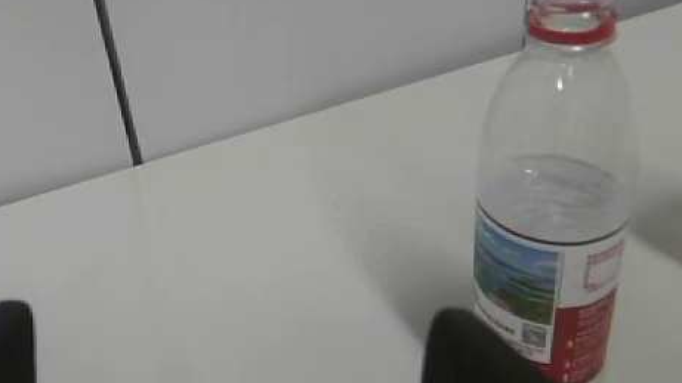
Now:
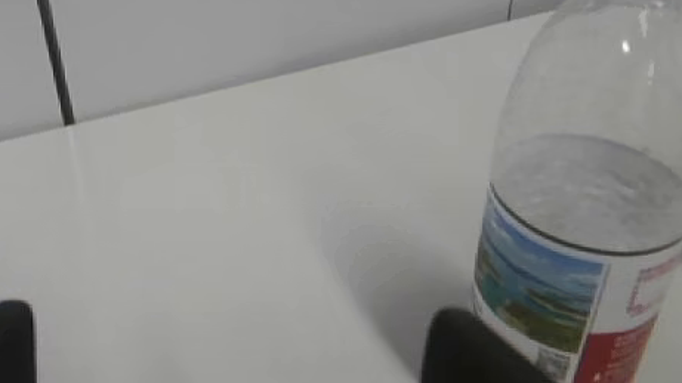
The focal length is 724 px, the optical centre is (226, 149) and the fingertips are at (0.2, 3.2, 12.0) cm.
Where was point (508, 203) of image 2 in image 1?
[488, 211]
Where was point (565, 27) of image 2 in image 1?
[519, 77]
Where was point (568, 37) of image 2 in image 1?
[522, 84]
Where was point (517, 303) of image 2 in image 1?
[502, 288]
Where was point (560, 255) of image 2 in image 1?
[527, 248]
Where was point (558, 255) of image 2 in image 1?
[526, 248]
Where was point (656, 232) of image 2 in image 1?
[597, 226]
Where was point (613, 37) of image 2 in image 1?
[550, 85]
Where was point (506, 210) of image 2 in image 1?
[488, 217]
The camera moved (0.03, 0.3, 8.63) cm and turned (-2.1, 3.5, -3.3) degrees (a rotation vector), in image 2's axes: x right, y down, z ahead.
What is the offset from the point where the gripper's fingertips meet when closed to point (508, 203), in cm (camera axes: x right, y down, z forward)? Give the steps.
Same point in image 1: (488, 211)
Lens distortion: small
With the camera's turn undone = (488, 211) rotated by (2.1, -3.5, 3.3) degrees = (435, 197)
Parallax in x = 435 - 508 = -73 px
Pixels from centre = 435 - 226 = 209 px
Depth = (focal length · move right - pixels from centre · move ahead) / parallax = (724 · 0.03 - 209 · 8.63) / (-73) = (21.72 - 1803.67) / (-73) = -1781.95 / (-73) = 24.4 cm
Right of the camera = (x - centre x) · depth / focal length = (508 - 226) · 24.4 / 724 = 9.5 cm
Down from the camera = (y - centre y) · depth / focal length = (203 - 149) · 24.4 / 724 = 1.8 cm
Offset = (right, down, depth) - fingertips = (9.5, 1.8, 24.4) - (0.2, 3.2, 12.0) = (9.3, -1.4, 12.4) cm
Would the fingertips close on that exact spot? no
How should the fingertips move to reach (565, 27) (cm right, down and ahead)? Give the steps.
Same point in image 1: (519, 77)
Lens distortion: small
With the camera's turn undone = (519, 77) rotated by (2.1, -3.5, 3.3) degrees = (474, 67)
Parallax in x = 474 - 565 = -91 px
Pixels from centre = 474 - 226 = 248 px
Depth = (focal length · move right - pixels from centre · move ahead) / parallax = (724 · 0.03 - 248 · 8.63) / (-91) = (21.72 - 2140.24) / (-91) = -2118.52 / (-91) = 23.3 cm
Right of the camera = (x - centre x) · depth / focal length = (565 - 226) · 23.3 / 724 = 10.9 cm
Down from the camera = (y - centre y) · depth / focal length = (27 - 149) · 23.3 / 724 = -3.9 cm
Offset = (right, down, depth) - fingertips = (10.9, -3.9, 23.3) - (0.2, 3.2, 12.0) = (10.7, -7.1, 11.3) cm
Would the fingertips close on that exact spot? no
